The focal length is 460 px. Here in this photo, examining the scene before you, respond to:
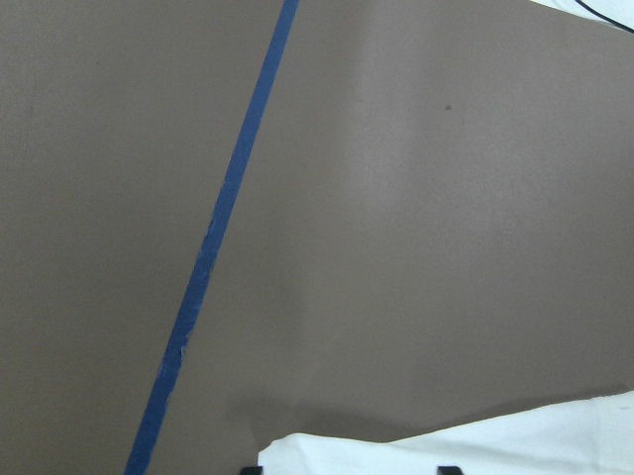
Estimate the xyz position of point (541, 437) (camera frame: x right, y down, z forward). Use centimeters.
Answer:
(12.2, 10.8, 25.1)

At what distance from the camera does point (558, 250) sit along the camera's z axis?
28.9 centimetres

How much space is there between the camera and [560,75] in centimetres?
33.3

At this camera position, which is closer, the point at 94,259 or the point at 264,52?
the point at 94,259

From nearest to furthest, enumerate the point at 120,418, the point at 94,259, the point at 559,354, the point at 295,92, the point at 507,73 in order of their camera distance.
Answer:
1. the point at 120,418
2. the point at 94,259
3. the point at 559,354
4. the point at 295,92
5. the point at 507,73

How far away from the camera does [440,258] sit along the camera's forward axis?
275mm

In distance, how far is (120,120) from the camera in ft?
0.89

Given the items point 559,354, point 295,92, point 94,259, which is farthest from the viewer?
point 295,92

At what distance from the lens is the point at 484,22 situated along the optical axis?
33.8cm

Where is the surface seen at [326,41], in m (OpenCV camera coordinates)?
(0.006, -0.135, 0.311)

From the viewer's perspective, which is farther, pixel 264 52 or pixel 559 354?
pixel 264 52

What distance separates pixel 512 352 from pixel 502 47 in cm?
21.7

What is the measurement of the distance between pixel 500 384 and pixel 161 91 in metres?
0.26

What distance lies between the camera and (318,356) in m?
0.25

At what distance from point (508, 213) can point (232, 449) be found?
213mm

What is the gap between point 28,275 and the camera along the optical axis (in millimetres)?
238

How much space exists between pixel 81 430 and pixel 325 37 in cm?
27.4

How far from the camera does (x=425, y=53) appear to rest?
1.052ft

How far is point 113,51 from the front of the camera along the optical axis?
285 mm

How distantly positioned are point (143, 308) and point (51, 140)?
113 millimetres

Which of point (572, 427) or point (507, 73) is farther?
point (507, 73)

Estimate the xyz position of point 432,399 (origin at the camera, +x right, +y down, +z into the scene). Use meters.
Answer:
(0.062, 0.086, 0.249)

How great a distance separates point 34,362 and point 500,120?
312 millimetres
